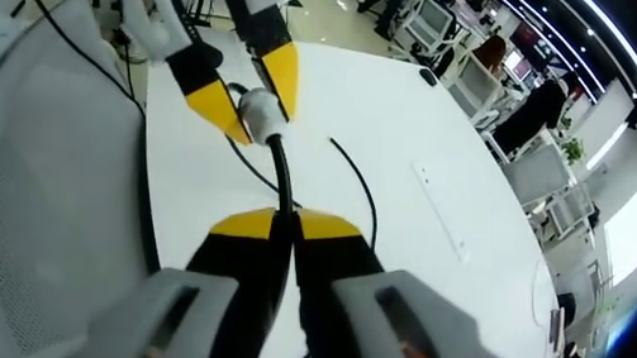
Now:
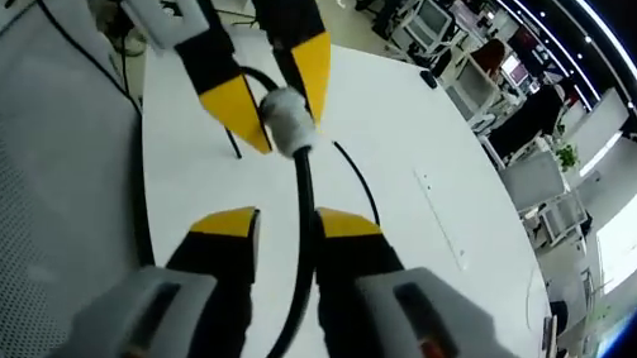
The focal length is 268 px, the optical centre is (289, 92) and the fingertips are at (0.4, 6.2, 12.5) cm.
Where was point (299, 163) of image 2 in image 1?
[276, 153]
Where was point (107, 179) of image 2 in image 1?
[113, 178]
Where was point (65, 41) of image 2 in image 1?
[73, 51]
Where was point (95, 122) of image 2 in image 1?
[101, 124]
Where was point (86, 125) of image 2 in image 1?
[94, 126]
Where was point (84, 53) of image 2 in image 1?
[91, 62]
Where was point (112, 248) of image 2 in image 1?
[118, 247]
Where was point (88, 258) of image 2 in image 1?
[96, 254]
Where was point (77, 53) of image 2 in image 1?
[85, 62]
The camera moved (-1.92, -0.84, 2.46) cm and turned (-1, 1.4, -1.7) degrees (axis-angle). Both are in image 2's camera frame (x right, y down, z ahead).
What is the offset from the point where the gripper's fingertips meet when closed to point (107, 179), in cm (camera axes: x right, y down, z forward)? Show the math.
Same point in image 1: (113, 178)
Lens distortion: too large to triangulate
Estimated depth ≈ 24.8 cm
Right of the camera ≈ -21.3 cm
Down from the camera ≈ 10.1 cm
From the fingertips = (right, down, depth) − fingertips = (-21.3, 10.1, 24.8) − (0.4, 6.2, 12.5) = (-21.7, 3.9, 12.3) cm
Between the fingers? no
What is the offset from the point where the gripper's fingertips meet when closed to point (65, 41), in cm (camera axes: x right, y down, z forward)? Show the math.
Same point in image 1: (73, 51)
Lens distortion: too large to triangulate
Estimated depth ≈ 19.0 cm
Right of the camera ≈ -21.9 cm
Down from the camera ≈ -5.0 cm
From the fingertips = (right, down, depth) − fingertips = (-21.9, -5.0, 19.0) − (0.4, 6.2, 12.5) = (-22.3, -11.2, 6.5) cm
Between the fingers? no
